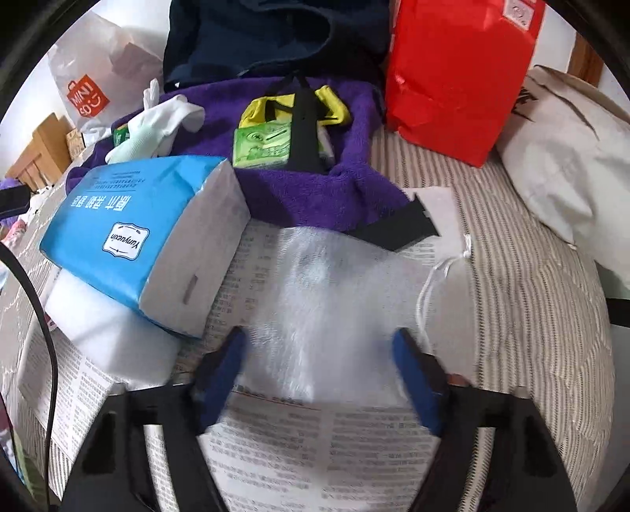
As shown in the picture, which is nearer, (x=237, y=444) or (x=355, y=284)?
(x=237, y=444)

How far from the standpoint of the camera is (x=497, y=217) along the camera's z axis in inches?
6.57

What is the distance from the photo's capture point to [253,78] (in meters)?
0.23

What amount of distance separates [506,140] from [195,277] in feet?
1.04

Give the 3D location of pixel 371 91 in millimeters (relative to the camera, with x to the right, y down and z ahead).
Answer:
(56, -193, 210)

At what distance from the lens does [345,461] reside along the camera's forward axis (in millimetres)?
85

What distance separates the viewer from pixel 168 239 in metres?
0.08

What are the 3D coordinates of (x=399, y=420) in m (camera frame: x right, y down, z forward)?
(0.038, 0.074, 0.096)

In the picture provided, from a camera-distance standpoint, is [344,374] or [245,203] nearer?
[344,374]

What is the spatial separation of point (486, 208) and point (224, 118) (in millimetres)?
296

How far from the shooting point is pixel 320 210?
0.440 feet

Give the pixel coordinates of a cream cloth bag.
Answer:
(563, 157)

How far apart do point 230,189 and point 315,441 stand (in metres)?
0.14

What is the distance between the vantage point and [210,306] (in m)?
0.12

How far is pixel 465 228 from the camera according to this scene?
0.520 feet

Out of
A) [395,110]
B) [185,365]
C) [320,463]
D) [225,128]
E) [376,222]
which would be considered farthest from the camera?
[225,128]

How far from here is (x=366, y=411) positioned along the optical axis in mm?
99

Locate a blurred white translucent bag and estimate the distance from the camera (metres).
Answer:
[335,284], 0.134 metres

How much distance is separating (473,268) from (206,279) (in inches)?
6.46
